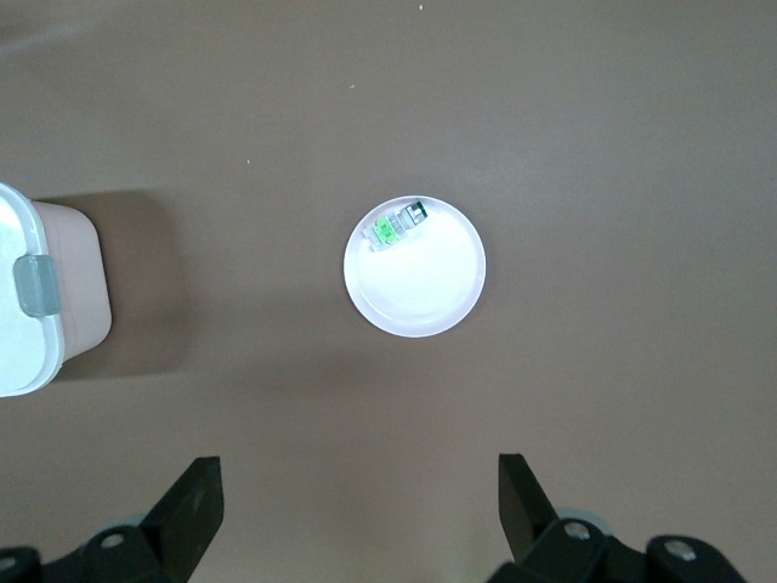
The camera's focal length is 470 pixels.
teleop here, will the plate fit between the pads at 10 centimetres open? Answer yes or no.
No
